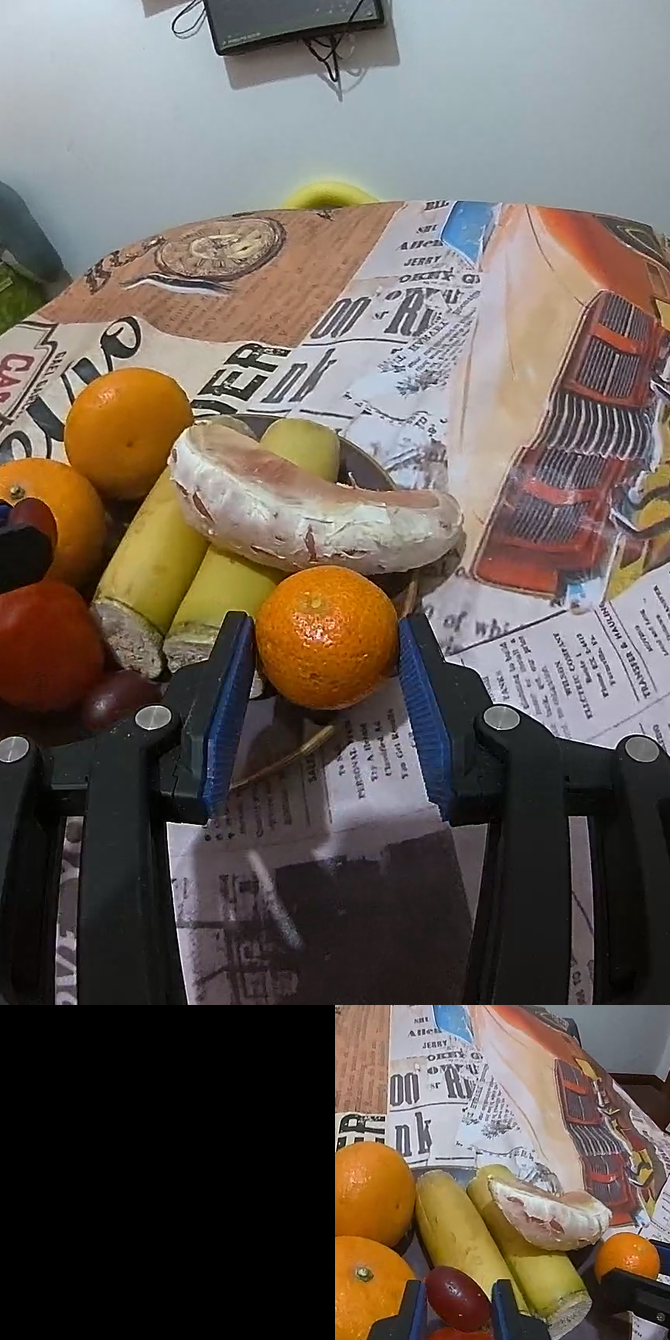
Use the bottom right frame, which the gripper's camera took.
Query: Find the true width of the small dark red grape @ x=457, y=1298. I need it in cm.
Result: 1.9 centimeters
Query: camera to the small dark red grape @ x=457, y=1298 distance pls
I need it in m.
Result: 0.122 meters
